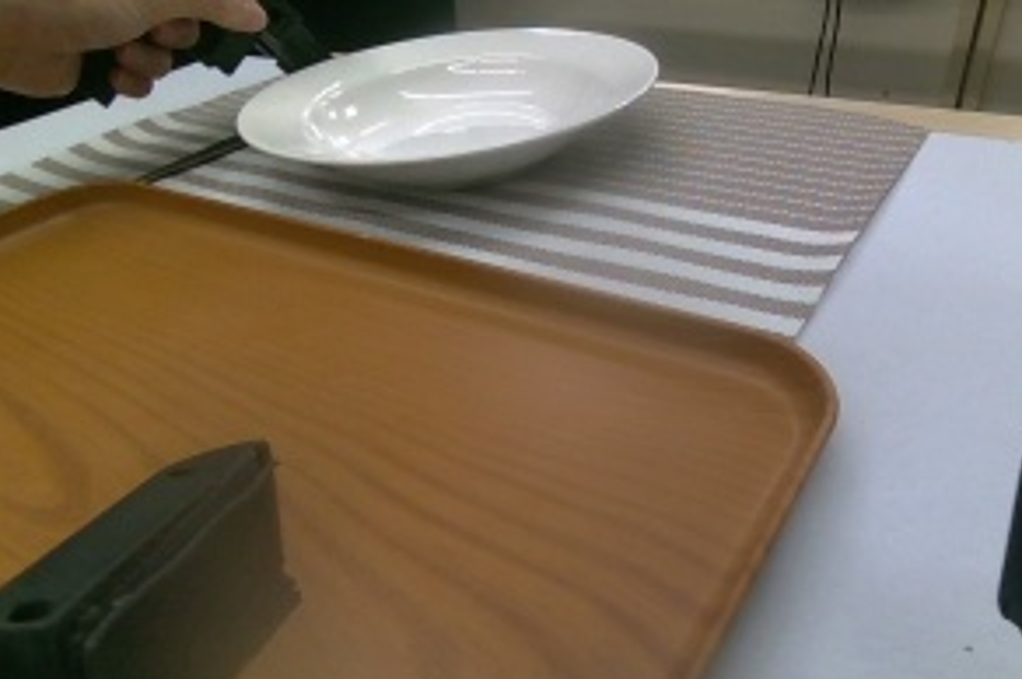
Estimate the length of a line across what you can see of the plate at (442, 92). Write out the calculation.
Physical size ≈ 19.3 cm
Edge pixels: (244, 139), (653, 81)
Apparent size = √((653 − 244)² + (139 − 81)²) = 413 px
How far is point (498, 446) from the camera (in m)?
0.213
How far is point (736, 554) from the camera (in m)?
0.178
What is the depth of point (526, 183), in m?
0.360
